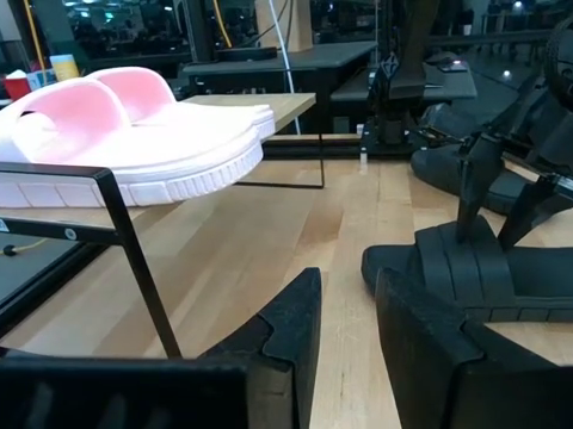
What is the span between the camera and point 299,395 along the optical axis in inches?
2.43

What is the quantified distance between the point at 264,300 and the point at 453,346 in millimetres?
331

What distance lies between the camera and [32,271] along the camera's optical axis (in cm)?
45.4

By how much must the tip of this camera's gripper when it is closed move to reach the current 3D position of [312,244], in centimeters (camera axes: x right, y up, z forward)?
(1.4, -1.7, 36.1)

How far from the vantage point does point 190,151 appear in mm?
230

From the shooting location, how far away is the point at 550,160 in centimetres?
26.1

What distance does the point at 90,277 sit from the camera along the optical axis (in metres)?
0.457

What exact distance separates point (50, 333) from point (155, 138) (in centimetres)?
23.3

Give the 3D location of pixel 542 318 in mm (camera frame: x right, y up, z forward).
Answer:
(214, -87, 304)

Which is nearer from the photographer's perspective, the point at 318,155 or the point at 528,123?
the point at 528,123

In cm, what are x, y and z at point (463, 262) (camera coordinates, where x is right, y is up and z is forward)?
(15.0, -4.1, 31.6)

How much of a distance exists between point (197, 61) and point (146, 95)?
2.999ft

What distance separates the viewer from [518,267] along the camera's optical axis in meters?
0.331

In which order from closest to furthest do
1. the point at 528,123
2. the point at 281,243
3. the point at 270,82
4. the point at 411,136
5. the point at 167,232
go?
the point at 528,123 → the point at 281,243 → the point at 167,232 → the point at 411,136 → the point at 270,82

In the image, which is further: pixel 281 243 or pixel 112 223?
pixel 281 243

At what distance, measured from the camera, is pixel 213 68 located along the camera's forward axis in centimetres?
112.4

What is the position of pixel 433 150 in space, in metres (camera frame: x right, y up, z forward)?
(0.239, 0.103, 0.611)

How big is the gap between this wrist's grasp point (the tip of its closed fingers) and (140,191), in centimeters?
16.6

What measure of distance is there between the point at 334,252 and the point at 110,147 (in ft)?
0.859

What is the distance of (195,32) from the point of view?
3.834ft

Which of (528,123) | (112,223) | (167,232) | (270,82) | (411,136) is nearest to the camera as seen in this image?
(112,223)

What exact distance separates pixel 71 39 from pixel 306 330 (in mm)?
3822

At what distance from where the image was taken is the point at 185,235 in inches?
20.62

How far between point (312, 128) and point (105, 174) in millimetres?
868

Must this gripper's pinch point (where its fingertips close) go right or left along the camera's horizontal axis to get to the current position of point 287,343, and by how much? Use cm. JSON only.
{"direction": "left", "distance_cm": 1.8}

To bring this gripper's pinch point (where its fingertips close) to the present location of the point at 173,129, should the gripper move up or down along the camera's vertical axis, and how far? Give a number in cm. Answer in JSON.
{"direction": "up", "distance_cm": 8.3}

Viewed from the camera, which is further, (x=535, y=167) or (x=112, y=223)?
(x=535, y=167)
